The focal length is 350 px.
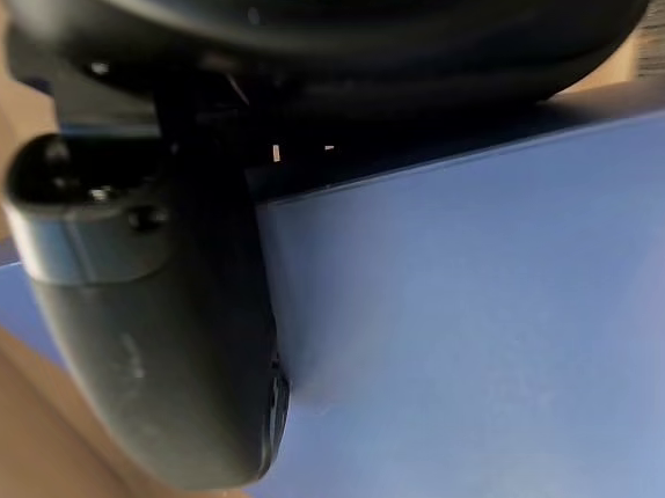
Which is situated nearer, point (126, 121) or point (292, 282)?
point (126, 121)

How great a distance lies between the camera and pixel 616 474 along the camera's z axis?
0.303ft

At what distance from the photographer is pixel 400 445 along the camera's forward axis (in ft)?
0.333

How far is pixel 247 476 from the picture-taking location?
0.067 metres

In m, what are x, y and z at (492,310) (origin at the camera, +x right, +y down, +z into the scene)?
(0.034, 0.013, 0.074)

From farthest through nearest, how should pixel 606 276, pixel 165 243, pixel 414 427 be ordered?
pixel 414 427
pixel 606 276
pixel 165 243

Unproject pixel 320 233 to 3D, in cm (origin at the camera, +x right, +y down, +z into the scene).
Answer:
(-0.2, -0.3, 7.0)

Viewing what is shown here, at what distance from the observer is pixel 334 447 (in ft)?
0.347

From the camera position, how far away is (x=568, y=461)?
92mm

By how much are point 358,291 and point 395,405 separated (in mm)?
39

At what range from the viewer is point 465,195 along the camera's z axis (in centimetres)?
6.2

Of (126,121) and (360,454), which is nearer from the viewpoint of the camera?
(126,121)

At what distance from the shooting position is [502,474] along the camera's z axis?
0.327 ft

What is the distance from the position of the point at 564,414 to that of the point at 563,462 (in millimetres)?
20

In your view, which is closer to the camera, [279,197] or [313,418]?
[279,197]

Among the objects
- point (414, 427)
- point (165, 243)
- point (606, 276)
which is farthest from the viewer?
point (414, 427)

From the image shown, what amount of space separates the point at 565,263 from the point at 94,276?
0.079 m

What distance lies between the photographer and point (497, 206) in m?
0.062

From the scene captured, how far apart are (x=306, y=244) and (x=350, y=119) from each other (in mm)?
26

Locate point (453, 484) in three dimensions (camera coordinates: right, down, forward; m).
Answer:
(0.037, 0.073, 0.106)

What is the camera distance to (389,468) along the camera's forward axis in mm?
108

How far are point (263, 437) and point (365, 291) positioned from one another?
0.036 metres

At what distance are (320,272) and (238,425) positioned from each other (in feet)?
0.106
